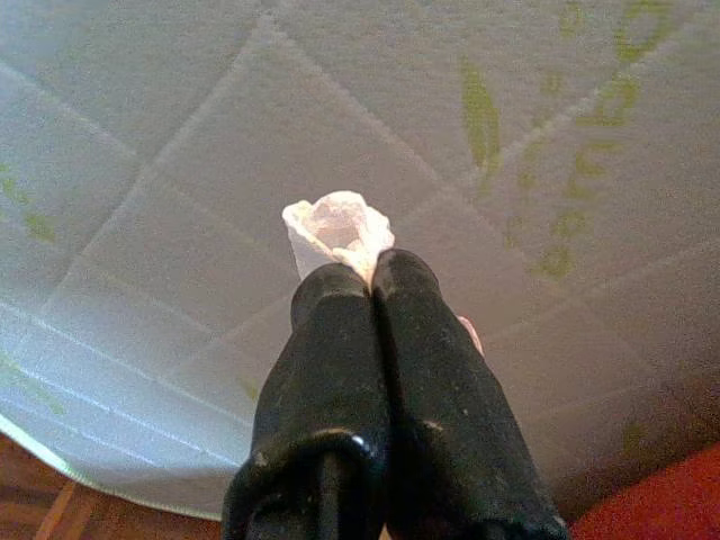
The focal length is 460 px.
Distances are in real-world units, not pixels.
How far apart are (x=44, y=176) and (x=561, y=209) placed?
0.27 metres

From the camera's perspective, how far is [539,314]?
0.27m

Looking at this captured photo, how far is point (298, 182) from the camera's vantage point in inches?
8.78

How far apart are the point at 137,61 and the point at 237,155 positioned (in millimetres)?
55

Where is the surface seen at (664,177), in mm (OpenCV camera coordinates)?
(132, -38, 197)

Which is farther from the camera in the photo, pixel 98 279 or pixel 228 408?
pixel 228 408

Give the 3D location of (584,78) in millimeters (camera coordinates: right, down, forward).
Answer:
(85, -71, 171)

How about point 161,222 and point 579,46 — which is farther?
point 161,222

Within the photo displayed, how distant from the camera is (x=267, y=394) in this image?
0.202ft

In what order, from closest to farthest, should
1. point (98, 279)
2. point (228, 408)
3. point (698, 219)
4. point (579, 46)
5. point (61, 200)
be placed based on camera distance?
point (579, 46) → point (698, 219) → point (61, 200) → point (98, 279) → point (228, 408)

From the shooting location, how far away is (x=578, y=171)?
0.20 meters

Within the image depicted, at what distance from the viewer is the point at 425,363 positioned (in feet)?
0.20

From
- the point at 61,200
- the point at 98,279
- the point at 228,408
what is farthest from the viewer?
the point at 228,408

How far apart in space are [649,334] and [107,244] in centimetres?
33.5

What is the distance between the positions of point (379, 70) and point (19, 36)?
0.15 m

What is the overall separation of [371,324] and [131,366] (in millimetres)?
410

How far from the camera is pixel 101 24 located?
0.578 ft

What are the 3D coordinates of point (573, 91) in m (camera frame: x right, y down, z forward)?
(0.083, -0.067, 0.176)

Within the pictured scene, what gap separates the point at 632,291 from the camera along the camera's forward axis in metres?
0.25

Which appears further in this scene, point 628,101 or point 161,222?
point 161,222

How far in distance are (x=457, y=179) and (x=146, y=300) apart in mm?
236

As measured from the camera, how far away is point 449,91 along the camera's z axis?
0.18 m

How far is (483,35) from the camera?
0.541 ft
